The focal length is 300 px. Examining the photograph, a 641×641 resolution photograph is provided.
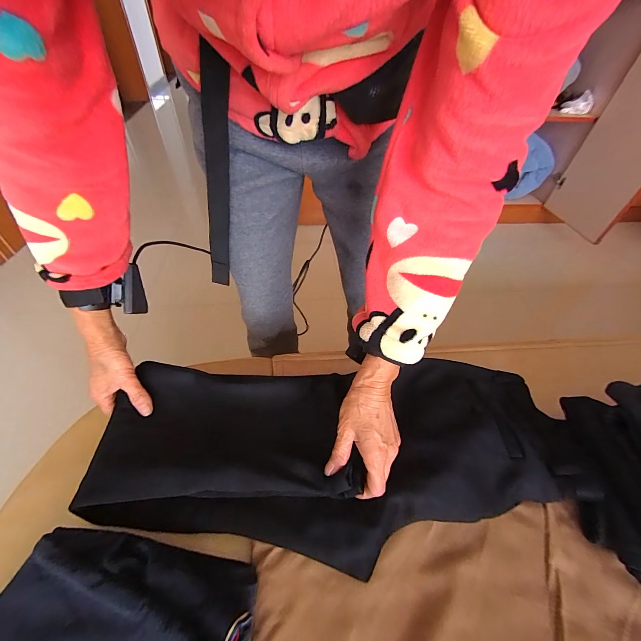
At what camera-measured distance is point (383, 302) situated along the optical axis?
31.8 centimetres

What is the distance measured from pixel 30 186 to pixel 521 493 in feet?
1.978

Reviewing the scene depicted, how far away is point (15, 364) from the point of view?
1294mm

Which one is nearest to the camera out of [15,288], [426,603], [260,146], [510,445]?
[426,603]

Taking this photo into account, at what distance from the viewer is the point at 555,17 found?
6.41 inches

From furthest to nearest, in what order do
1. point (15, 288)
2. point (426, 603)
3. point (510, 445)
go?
point (15, 288) → point (510, 445) → point (426, 603)

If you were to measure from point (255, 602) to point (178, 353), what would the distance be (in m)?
0.576

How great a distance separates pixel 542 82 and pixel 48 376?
183.3cm

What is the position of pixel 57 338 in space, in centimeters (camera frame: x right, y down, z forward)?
(-124.0, 8.3, 139.7)

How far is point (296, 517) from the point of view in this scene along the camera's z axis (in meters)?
0.321

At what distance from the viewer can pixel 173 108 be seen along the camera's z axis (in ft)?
1.721

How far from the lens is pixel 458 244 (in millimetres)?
282

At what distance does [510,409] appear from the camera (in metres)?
0.430

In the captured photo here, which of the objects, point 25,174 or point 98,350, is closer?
point 25,174

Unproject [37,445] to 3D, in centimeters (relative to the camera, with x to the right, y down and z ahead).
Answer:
(-114.0, 50.1, 119.0)

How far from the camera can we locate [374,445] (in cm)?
31.5

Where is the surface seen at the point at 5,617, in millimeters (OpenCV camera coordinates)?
(-274, 258, 257)

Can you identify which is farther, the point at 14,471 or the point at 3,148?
the point at 14,471

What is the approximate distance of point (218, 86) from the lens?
1.139 feet

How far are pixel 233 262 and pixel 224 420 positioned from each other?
0.278 metres

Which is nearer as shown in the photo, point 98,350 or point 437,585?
point 437,585

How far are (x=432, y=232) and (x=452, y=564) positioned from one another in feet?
1.194

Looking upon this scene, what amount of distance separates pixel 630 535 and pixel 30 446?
174.0 cm
